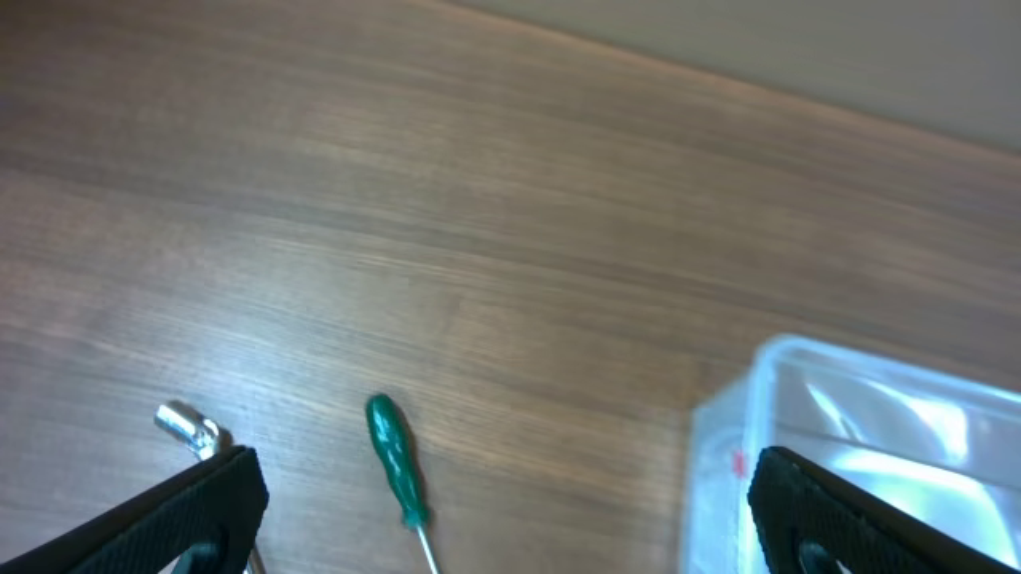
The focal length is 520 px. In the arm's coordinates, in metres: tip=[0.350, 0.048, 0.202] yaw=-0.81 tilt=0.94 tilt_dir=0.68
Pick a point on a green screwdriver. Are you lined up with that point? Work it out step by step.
Green screwdriver: pixel (388, 431)
Going straight down, the gripper lands at: (464, 529)
Gap right in the image ≈ -0.045 m
Gap up in the image ≈ 0.048 m
Image right, in the arm's axes = (cos(yaw), sin(yaw)) = (cos(-0.81), sin(-0.81)) = (0.689, -0.724)
Image up, in the arm's axes = (-sin(yaw), cos(yaw)) = (0.724, 0.689)
Move = gap right × image right + gap up × image up = -0.045 × (0.689, -0.724) + 0.048 × (0.724, 0.689) = (0.004, 0.066) m
New position = tip + move = (0.350, 0.048) + (0.004, 0.066) = (0.354, 0.114) m
Distance to move = √(0.004² + 0.066²) = 0.066 m
Lined up (within 0.02 m)? 0.066 ≥ 0.02, so no
